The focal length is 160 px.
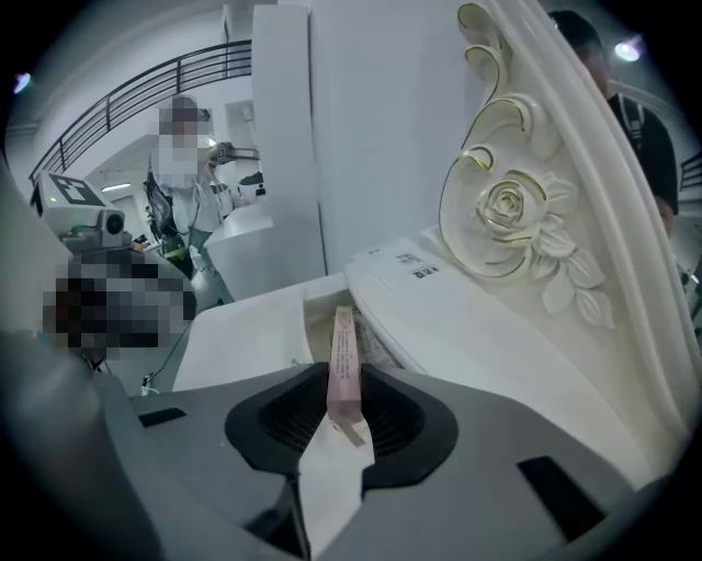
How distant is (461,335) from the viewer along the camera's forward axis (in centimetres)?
12.3

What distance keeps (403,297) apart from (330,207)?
23.84 inches

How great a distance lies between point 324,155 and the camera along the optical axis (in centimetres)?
55.7

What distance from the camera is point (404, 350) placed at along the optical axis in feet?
0.397

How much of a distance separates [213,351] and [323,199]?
710 millimetres

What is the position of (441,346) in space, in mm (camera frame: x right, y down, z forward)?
(73, 52, 118)

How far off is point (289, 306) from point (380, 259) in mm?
182

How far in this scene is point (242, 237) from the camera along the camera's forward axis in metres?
0.716

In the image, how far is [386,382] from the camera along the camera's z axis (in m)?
0.076

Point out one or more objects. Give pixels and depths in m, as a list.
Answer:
- pink box (342,356): 0.113 m
- drawer (313,317): 0.202 m

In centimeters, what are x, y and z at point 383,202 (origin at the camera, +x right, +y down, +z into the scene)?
(7.3, -17.4, 33.8)

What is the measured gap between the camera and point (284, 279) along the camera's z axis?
0.928 meters

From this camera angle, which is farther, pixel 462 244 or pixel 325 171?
pixel 325 171

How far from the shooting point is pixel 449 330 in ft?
0.421

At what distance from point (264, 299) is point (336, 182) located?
0.468 m

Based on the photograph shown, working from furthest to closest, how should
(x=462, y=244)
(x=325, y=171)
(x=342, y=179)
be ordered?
(x=325, y=171), (x=342, y=179), (x=462, y=244)

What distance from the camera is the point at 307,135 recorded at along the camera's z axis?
576 millimetres

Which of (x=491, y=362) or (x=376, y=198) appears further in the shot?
(x=376, y=198)
